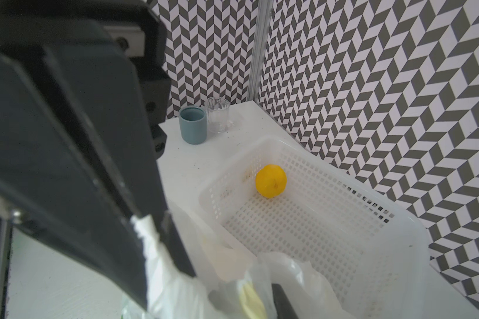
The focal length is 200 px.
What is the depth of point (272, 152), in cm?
46.9
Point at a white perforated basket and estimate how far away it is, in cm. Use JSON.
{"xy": [314, 231], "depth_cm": 45.2}
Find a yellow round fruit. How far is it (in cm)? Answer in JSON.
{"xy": [271, 181], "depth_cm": 44.7}
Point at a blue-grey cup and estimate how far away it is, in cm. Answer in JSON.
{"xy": [192, 124], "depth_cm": 54.4}
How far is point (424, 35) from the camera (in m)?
0.331
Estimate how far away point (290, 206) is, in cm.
48.8
